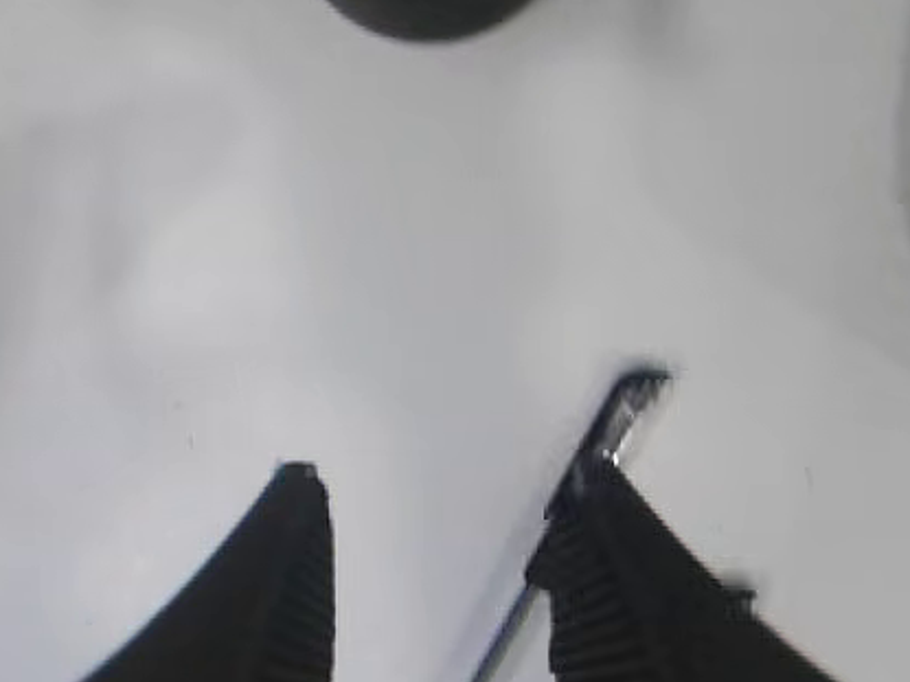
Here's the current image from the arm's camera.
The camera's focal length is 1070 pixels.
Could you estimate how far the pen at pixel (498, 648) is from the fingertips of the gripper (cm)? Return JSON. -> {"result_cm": 19.2}
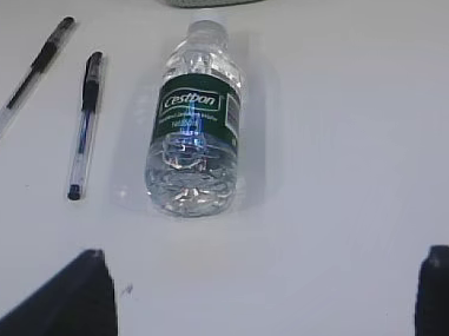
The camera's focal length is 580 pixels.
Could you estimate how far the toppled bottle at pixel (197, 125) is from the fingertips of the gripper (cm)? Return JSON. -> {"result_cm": 25.6}
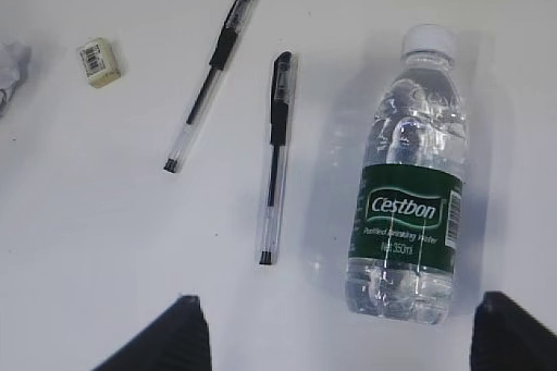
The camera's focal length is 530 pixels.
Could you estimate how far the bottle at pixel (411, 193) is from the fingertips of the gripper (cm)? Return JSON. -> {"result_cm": 17.1}
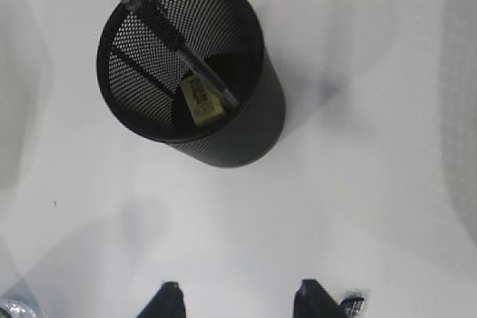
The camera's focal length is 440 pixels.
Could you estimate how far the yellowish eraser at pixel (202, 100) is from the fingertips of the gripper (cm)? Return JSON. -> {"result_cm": 20.1}
